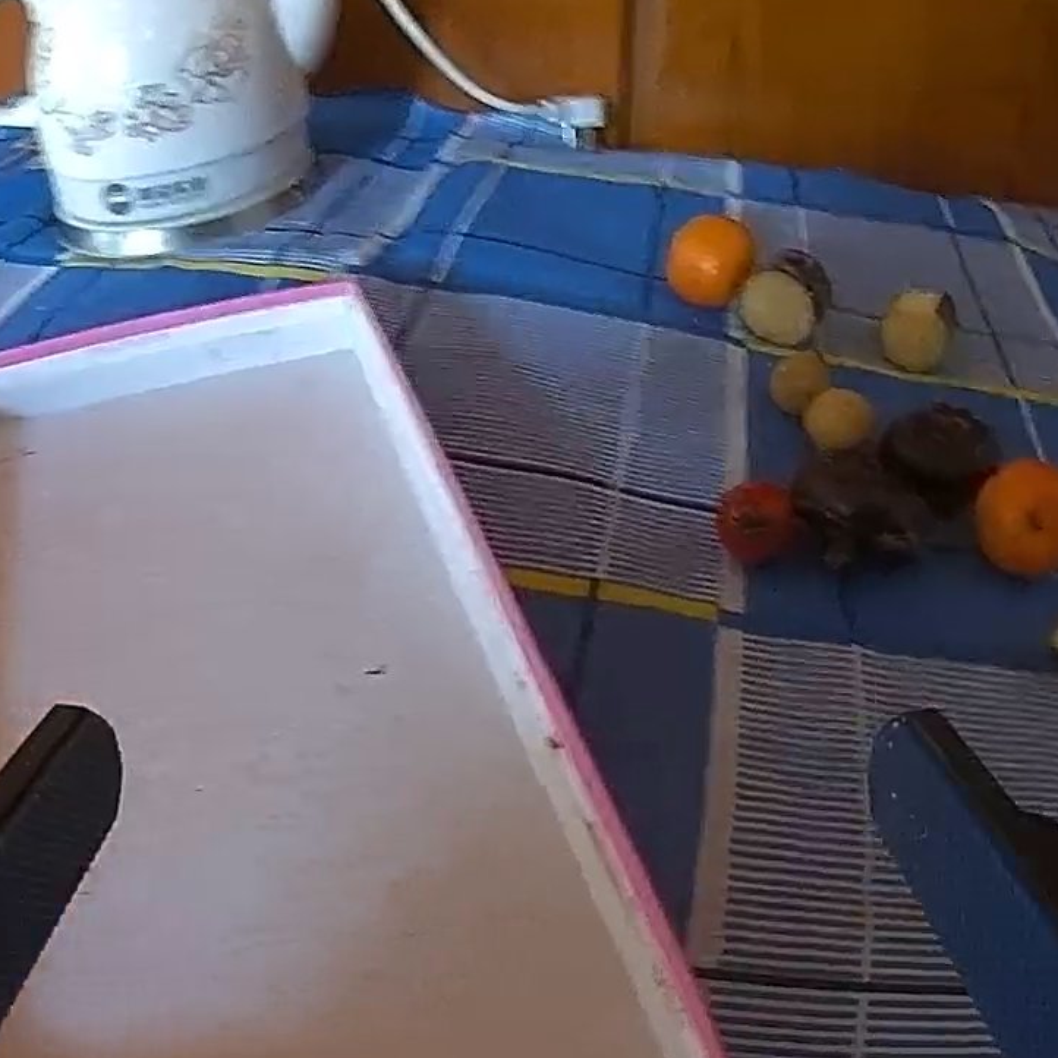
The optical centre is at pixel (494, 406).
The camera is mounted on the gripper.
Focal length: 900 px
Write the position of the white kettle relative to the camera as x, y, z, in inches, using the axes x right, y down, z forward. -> [-6.2, -6.8, 15.2]
